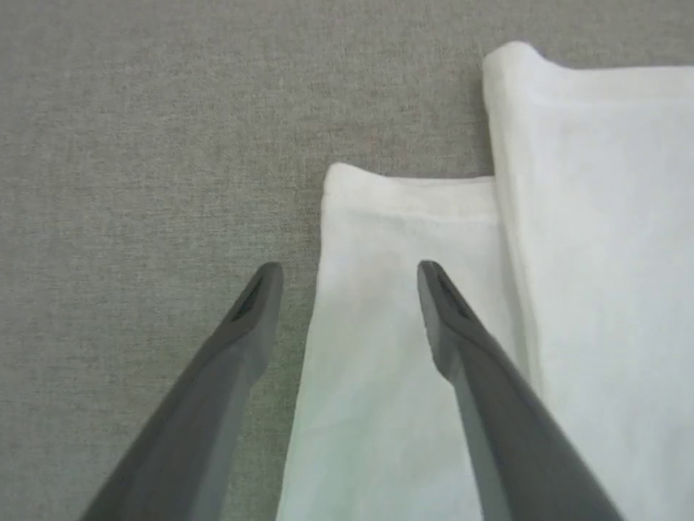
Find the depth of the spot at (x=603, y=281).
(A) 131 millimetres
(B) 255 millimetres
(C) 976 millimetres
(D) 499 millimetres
A

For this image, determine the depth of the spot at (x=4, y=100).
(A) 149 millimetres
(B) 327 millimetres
A

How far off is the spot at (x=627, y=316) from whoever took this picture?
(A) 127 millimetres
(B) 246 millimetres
A

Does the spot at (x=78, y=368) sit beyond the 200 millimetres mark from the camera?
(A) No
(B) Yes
A

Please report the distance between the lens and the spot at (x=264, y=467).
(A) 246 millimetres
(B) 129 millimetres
B

